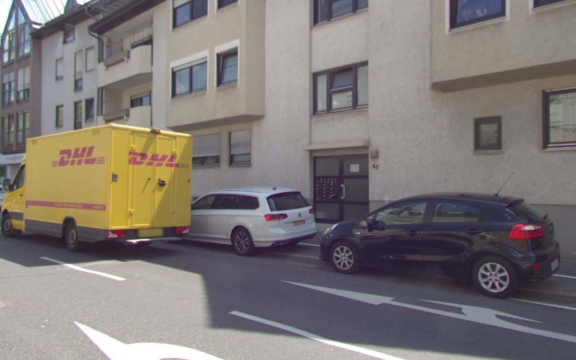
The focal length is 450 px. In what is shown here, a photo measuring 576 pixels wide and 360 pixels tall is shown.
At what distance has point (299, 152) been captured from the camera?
46.9 ft

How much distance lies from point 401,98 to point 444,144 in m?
1.70

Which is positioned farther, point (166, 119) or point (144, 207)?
point (166, 119)

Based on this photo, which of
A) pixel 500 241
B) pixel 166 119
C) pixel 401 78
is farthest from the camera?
pixel 166 119

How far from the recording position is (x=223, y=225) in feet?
34.8

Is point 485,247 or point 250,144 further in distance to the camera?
point 250,144

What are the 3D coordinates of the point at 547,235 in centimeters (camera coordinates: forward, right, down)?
(619, 348, 73)

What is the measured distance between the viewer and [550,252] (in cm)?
617

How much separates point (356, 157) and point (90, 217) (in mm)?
7315

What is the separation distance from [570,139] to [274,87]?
863 cm

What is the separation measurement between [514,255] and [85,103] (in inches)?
953

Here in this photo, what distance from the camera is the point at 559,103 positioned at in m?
9.81

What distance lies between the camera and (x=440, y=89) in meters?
11.0

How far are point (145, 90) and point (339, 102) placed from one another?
12.0 metres

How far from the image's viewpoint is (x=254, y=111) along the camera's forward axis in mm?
15241

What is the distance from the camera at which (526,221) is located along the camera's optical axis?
21.1 ft

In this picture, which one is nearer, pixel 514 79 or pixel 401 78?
pixel 514 79

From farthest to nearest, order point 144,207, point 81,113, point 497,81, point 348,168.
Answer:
1. point 81,113
2. point 348,168
3. point 497,81
4. point 144,207

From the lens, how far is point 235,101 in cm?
1552

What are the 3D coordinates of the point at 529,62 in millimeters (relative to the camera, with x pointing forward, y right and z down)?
(9317, 4907, -2321)

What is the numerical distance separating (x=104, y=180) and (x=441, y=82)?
7.67 metres

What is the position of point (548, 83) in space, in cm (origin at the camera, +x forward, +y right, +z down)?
(957, 543, -195)

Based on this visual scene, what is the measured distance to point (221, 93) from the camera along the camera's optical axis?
16.0 metres
